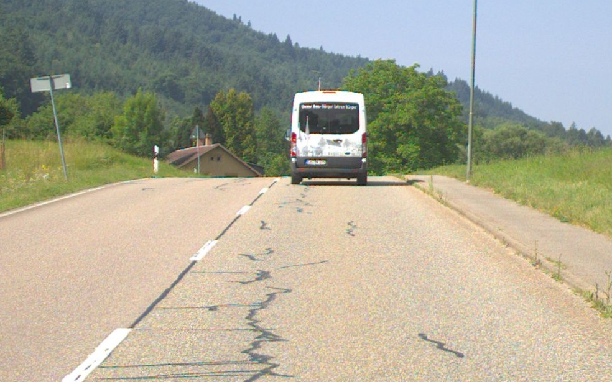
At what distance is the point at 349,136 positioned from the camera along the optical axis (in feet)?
179

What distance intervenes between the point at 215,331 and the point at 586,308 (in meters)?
3.55

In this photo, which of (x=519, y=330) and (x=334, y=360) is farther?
(x=519, y=330)

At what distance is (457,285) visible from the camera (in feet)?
68.2

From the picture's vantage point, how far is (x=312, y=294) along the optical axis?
19.6m

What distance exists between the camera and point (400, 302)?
1883 cm

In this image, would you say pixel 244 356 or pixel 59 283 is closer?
pixel 244 356

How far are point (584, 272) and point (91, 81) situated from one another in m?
33.9

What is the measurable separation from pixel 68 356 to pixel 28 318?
2.77 meters

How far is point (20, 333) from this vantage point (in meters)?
16.1

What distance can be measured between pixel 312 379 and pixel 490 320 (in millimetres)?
4029

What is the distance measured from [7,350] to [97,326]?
172 centimetres

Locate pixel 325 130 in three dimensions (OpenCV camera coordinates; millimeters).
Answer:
(500, -1554, 54668)

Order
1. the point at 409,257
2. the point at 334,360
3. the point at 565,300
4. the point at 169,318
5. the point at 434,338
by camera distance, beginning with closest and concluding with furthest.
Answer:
1. the point at 334,360
2. the point at 434,338
3. the point at 169,318
4. the point at 565,300
5. the point at 409,257

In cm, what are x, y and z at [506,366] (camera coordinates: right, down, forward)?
(131, 114, 1390)

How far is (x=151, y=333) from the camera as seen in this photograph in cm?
1606

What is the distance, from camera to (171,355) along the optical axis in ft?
48.0

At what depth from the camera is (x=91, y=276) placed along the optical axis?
22085 millimetres

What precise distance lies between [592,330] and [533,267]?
710 centimetres

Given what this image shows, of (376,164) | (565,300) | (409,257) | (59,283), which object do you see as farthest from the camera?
(376,164)

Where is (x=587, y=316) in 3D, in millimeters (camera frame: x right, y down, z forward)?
(2294, 1017, 17320)

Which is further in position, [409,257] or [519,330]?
[409,257]

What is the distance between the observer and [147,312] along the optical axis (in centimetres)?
1791
